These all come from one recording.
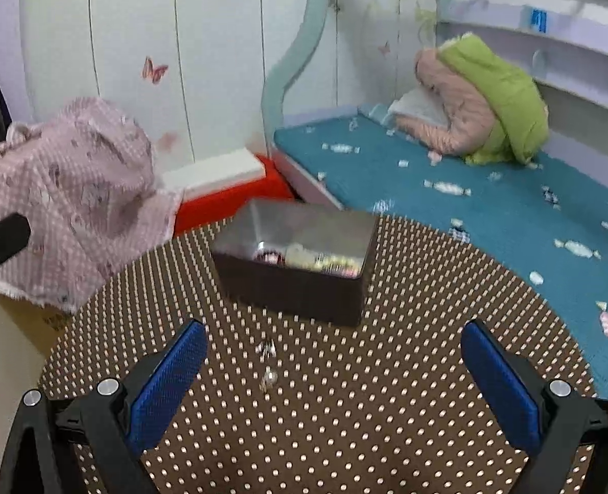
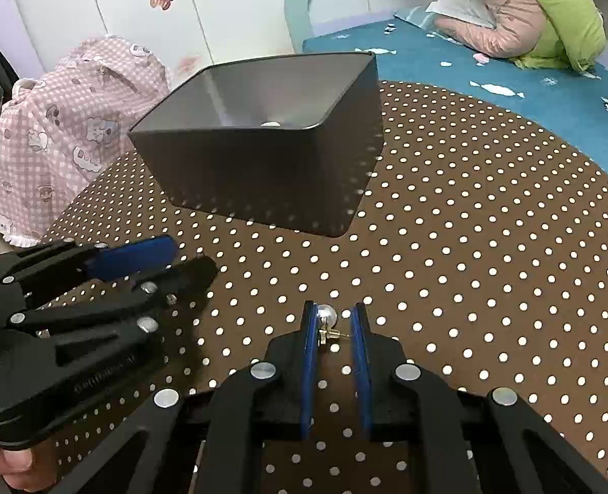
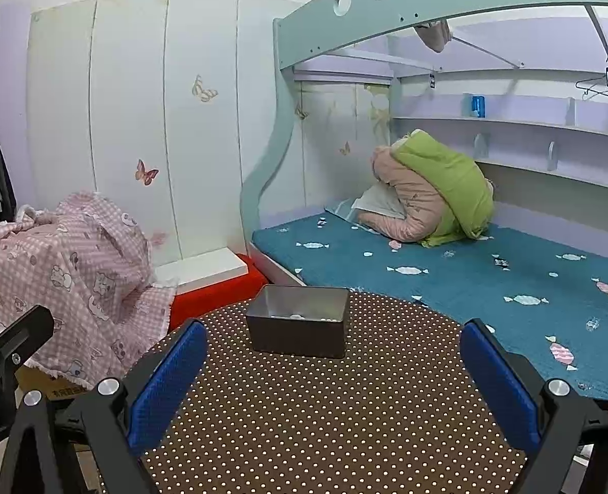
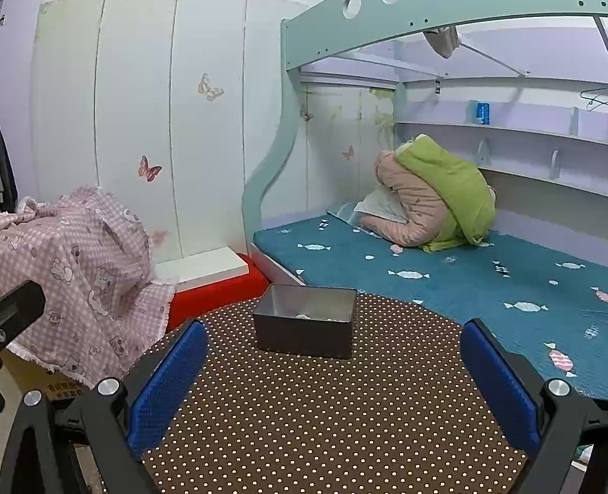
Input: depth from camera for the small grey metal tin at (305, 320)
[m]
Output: It's 0.424 meters away.
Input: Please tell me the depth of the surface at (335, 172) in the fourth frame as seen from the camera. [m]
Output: 1.976 meters from the camera.
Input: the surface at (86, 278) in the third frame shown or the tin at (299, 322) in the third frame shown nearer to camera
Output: The tin at (299, 322) in the third frame shown is nearer.
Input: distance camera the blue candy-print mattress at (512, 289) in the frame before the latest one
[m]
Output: It's 0.998 meters away.
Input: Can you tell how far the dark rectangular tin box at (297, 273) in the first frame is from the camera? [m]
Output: It's about 0.260 meters away.
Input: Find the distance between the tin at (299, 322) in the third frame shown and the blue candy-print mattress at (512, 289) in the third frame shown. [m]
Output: Just about 0.978 meters.
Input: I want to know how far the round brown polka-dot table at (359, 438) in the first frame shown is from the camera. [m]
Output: That's 0.202 meters.
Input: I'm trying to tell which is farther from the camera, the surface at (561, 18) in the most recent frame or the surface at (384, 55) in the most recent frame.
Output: The more distant is the surface at (384, 55) in the most recent frame.
